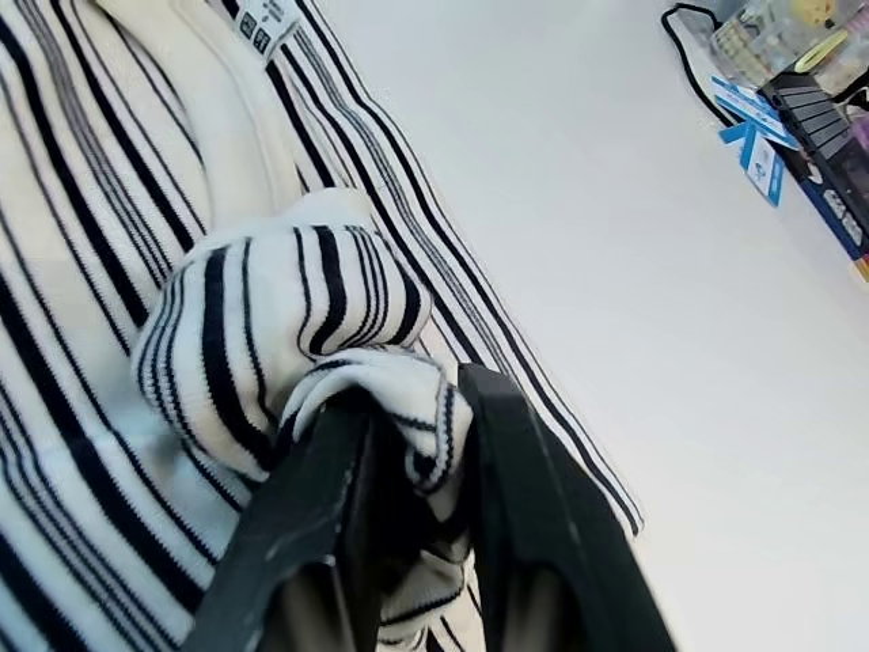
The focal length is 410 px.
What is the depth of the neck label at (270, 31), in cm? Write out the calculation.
True size ~ 2.1 cm
Edge pixels: (238, 31), (292, 31)
Size in pixels = 292 - 238 = 54 px
Distance = focal length * true size / size in pixels = 410 * 2.1 / 54 = 15.9 cm
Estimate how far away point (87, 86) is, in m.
0.112
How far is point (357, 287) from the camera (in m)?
0.084
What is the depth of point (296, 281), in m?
0.078
